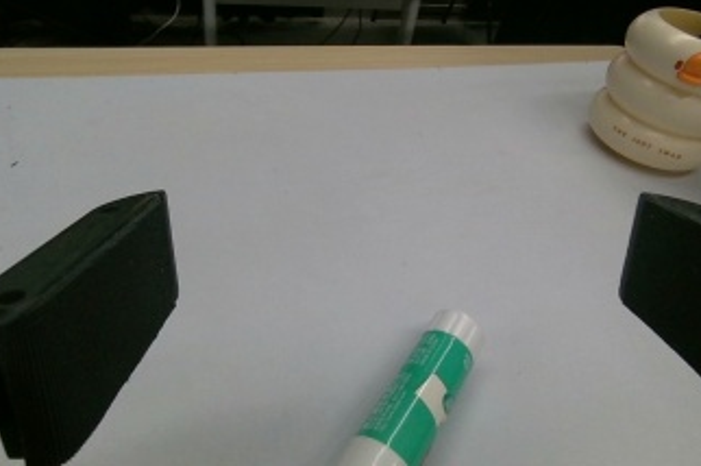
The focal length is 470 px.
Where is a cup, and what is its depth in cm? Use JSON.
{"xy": [682, 90], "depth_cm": 34.0}
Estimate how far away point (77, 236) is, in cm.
7.2
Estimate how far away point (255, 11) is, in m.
2.01
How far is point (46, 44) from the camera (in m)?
1.54
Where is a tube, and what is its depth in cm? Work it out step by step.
Pixel: (410, 401)
Edge pixels: (394, 384), (445, 417)
Span in the image = sqrt((445 - 394)**2 + (417 - 384)**2) = 61 px
True span ~ 2.3 cm
Distance from the camera = focal length * true span / span in the image = 470 * 2.3 / 61 = 17.7 cm
